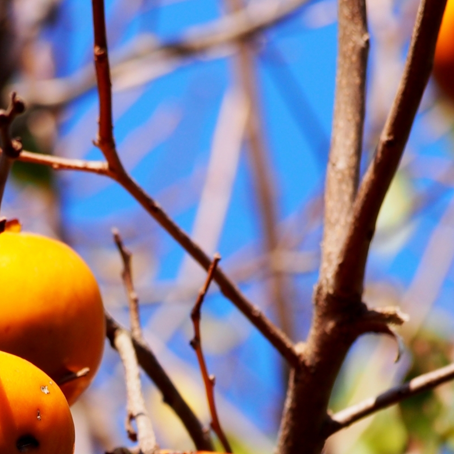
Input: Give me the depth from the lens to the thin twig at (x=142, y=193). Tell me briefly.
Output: Somewhere near 48.6 cm.
